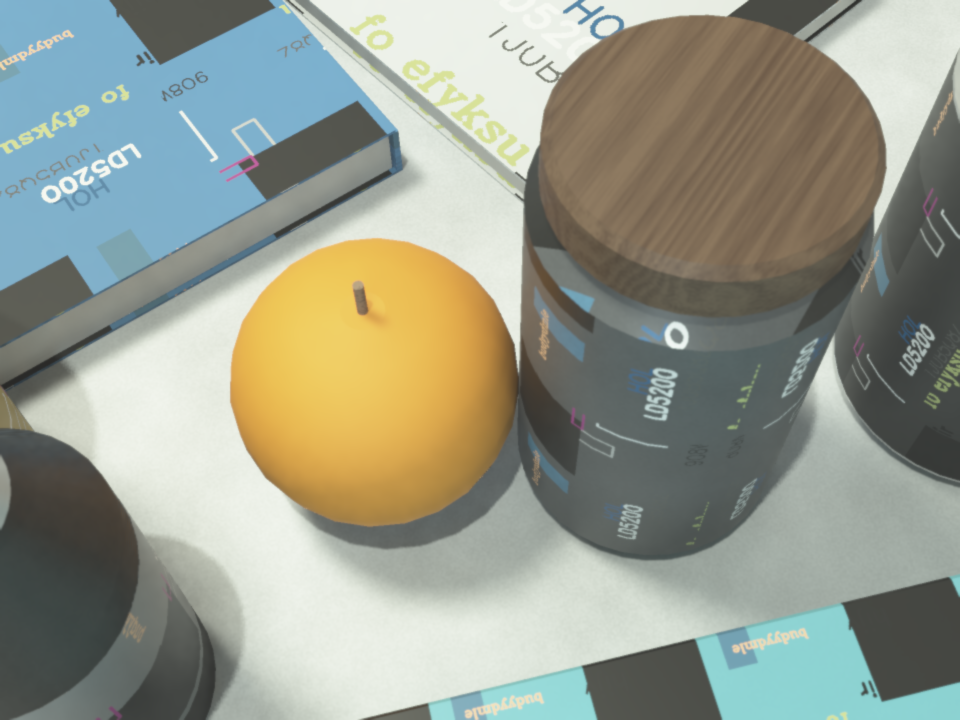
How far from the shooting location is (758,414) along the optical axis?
0.792 feet

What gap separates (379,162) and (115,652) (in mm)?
182

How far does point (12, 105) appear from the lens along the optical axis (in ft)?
1.18

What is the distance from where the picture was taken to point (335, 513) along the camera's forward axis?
0.28 meters

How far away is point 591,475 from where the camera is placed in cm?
27.1

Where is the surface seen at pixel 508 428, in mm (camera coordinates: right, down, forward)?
(7, 16, 290)

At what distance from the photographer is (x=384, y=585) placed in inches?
11.96

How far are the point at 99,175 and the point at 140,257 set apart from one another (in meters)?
0.03

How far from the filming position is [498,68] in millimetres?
375

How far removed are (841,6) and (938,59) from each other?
35 mm

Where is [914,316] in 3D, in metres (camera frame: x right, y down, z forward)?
(0.099, -0.010, 0.277)

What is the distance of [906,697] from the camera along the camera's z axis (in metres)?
0.23

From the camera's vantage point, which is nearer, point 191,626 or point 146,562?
point 146,562

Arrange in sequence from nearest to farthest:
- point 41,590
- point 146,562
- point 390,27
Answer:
1. point 41,590
2. point 146,562
3. point 390,27

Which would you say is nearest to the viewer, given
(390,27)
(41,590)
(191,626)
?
(41,590)

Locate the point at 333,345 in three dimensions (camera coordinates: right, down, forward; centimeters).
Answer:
(-3.2, -0.3, 26.5)

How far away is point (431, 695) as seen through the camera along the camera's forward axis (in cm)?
29.0

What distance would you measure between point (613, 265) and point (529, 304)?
0.04 metres

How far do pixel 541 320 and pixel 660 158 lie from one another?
44 millimetres

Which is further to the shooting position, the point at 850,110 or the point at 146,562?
the point at 146,562

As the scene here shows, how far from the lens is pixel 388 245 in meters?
0.28

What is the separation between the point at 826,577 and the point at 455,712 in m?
0.12

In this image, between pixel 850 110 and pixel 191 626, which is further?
pixel 191 626
